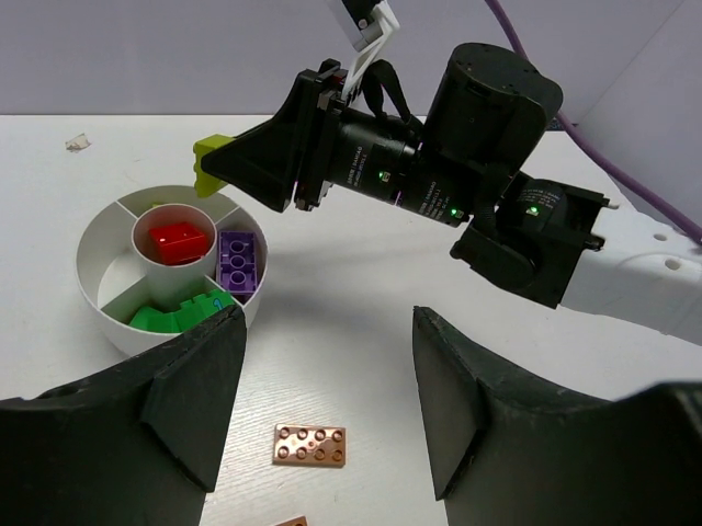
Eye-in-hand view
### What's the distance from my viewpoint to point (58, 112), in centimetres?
51.9 centimetres.

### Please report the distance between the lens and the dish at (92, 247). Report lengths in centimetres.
35.6 centimetres.

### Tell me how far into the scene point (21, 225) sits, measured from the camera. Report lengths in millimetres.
430 millimetres.

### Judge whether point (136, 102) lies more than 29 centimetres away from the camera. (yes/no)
Yes.

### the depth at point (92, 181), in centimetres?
48.0 centimetres.

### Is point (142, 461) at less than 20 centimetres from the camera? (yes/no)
Yes.

